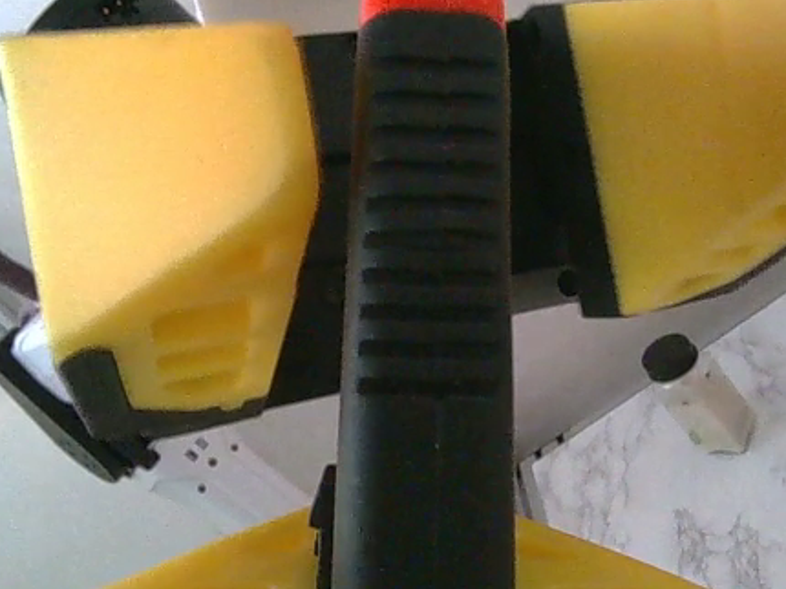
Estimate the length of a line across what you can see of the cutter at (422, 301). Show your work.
Actual size ≈ 1.4 cm
Endpoints: (346, 301), (509, 301)
Size in the image = 509 - 346 = 163 px
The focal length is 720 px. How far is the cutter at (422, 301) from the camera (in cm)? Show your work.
Distance from the camera = focal length · actual size / size in the image = 720 · 1.4 / 163 = 6.2 cm
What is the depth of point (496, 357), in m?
0.06
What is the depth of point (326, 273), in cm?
13.5
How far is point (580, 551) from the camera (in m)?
0.08
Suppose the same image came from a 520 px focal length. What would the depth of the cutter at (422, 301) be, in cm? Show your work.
Distance from the camera = focal length · actual size / size in the image = 520 · 1.4 / 163 = 4.5 cm
